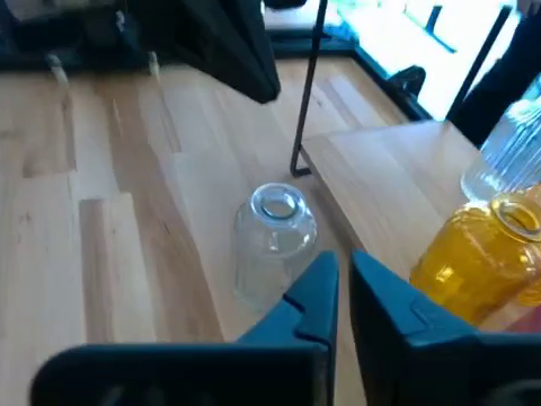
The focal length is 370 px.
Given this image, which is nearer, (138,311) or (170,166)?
(138,311)

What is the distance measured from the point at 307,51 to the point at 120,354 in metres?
0.597

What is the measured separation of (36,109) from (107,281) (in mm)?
244

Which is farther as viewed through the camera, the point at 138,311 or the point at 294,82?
the point at 294,82

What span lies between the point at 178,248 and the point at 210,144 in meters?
0.141

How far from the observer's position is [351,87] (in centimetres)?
53.8

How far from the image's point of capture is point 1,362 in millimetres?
253

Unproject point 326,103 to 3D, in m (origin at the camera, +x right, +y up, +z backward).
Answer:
(0.078, 0.138, -0.501)

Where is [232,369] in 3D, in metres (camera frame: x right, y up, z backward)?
(-0.004, -0.016, -0.036)

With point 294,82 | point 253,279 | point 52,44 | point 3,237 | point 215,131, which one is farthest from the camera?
point 294,82

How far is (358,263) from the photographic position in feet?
0.301

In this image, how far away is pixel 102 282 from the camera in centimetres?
29.6

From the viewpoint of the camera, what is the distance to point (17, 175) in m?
0.360

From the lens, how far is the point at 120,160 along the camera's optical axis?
386mm

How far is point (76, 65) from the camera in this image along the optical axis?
47.2 centimetres

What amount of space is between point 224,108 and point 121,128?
4.79 inches

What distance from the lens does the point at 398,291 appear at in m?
0.075

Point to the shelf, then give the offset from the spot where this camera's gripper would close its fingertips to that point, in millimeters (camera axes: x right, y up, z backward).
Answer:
(384,158), offset (95, 64, -256)
